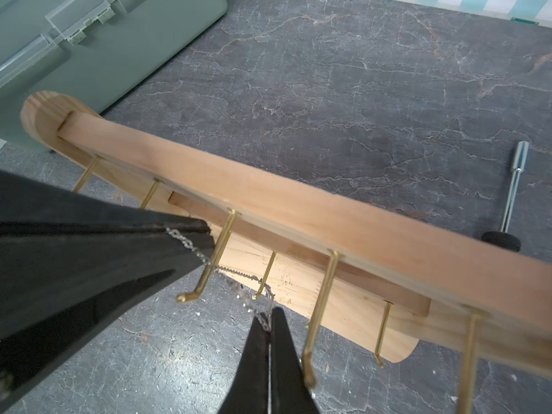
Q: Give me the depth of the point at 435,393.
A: about 20.1 centimetres
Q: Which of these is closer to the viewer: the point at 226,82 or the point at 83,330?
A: the point at 83,330
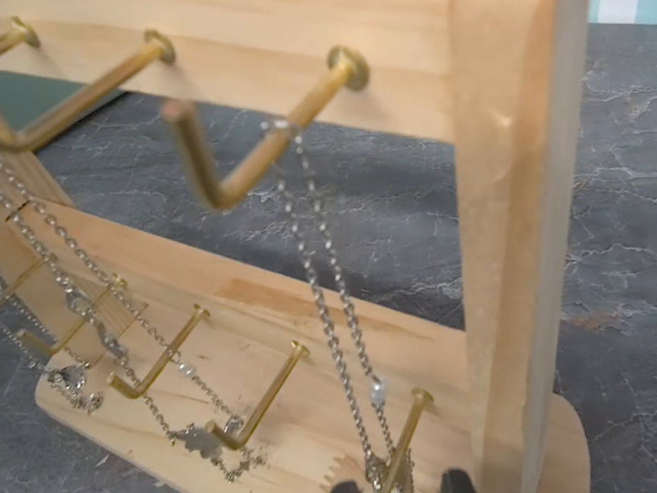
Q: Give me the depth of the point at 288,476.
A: about 21.3 centimetres
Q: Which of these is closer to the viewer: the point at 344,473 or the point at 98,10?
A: the point at 98,10
